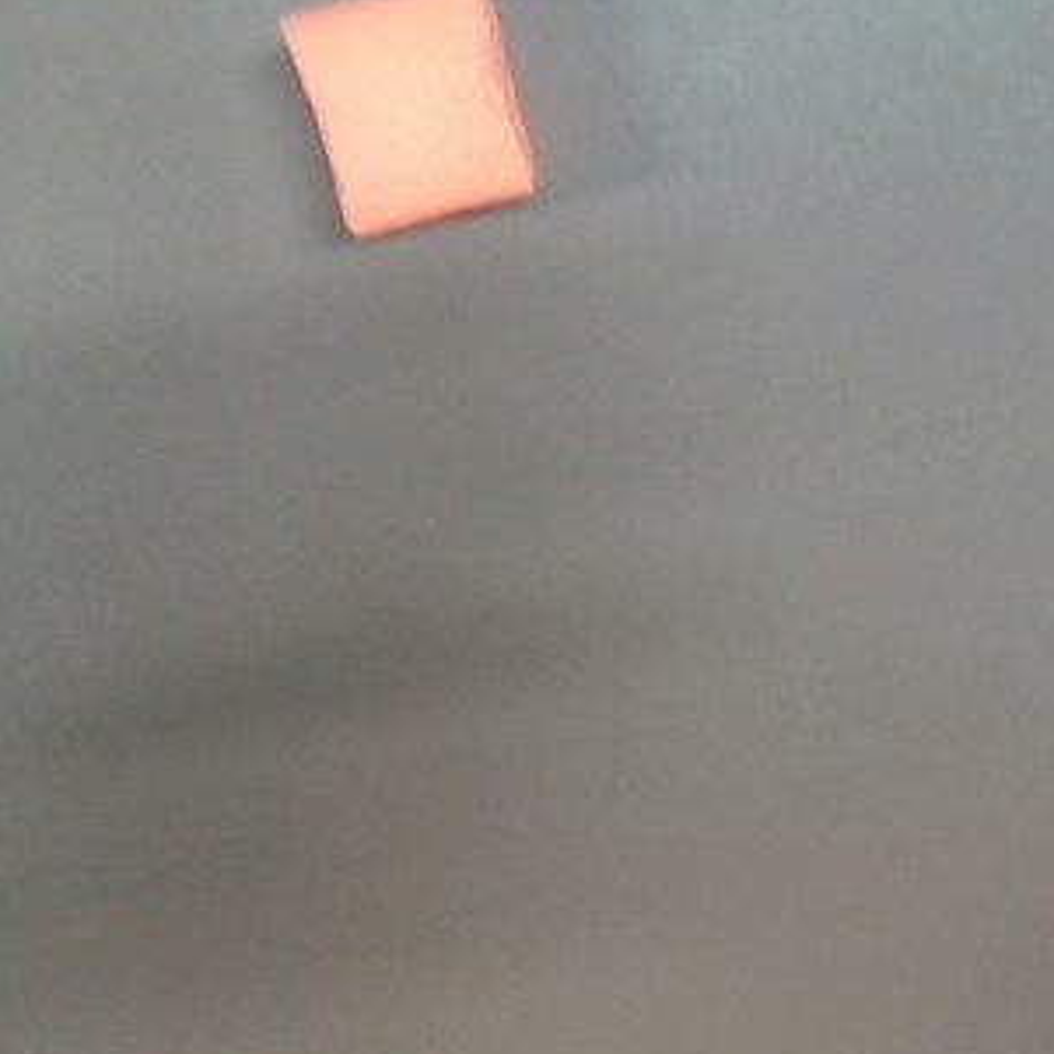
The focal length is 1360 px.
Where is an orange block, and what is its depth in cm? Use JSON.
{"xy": [407, 75], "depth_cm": 42.4}
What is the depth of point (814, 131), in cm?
46.7
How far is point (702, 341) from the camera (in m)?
0.495
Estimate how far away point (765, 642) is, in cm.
54.3
